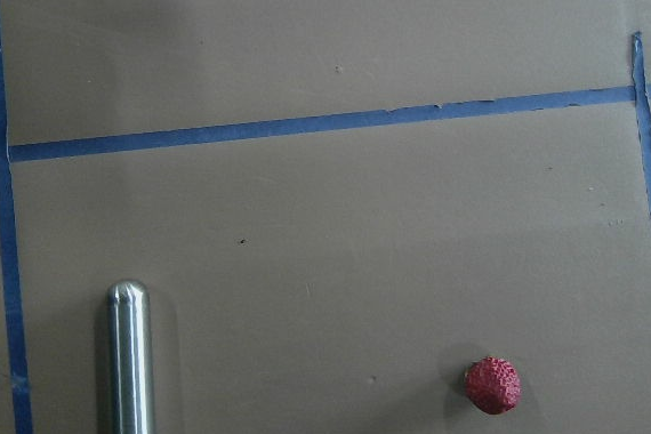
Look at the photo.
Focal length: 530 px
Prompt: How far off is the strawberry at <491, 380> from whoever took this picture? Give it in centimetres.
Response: About 30.2 cm.

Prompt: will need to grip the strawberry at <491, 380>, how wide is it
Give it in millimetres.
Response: About 30 mm.

